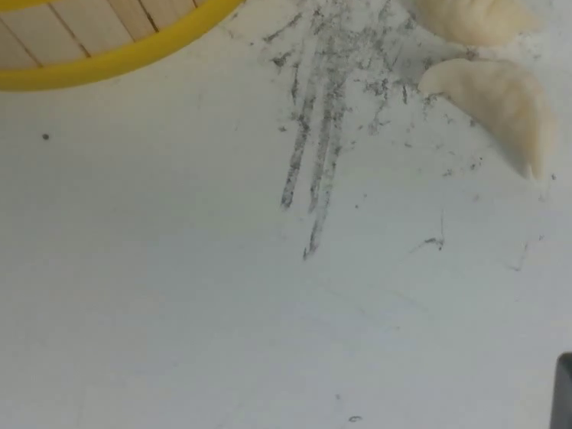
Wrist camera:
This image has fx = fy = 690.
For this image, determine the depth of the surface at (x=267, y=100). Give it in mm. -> Roughly 291 millimetres.
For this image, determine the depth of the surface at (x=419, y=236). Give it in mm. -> Roughly 263 millimetres.
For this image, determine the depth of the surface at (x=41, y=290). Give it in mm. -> Roughly 280 millimetres.
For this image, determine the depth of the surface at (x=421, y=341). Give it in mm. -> Roughly 250 millimetres.
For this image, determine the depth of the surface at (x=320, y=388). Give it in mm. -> Roughly 251 millimetres.
